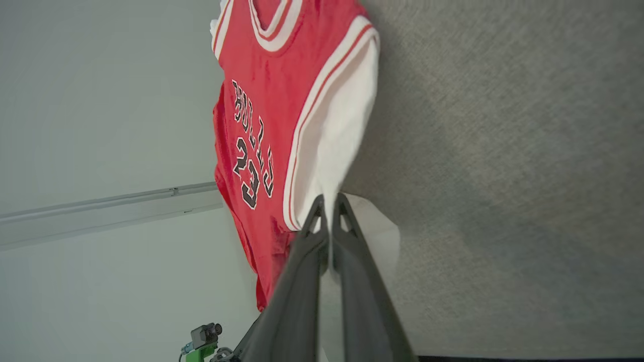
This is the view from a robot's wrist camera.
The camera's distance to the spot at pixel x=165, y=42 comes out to 59 cm.
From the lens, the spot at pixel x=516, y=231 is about 9 cm away.
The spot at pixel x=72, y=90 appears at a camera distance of 58 cm.
